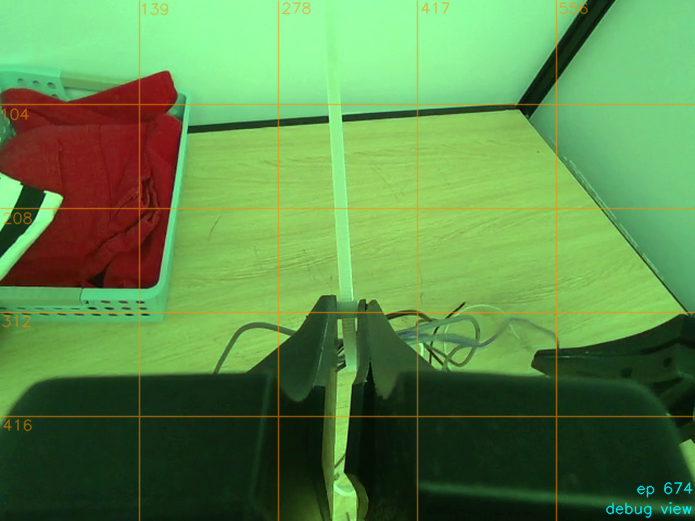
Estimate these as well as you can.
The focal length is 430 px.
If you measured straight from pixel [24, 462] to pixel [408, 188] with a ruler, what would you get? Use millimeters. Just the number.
636
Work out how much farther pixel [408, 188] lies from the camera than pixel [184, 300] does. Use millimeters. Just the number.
181
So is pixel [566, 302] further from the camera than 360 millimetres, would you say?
Yes
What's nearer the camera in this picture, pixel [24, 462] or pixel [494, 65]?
pixel [24, 462]
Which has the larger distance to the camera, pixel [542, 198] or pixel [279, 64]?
pixel [542, 198]
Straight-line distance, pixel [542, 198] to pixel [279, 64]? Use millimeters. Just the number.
468
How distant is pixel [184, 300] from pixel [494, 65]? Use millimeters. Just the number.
683
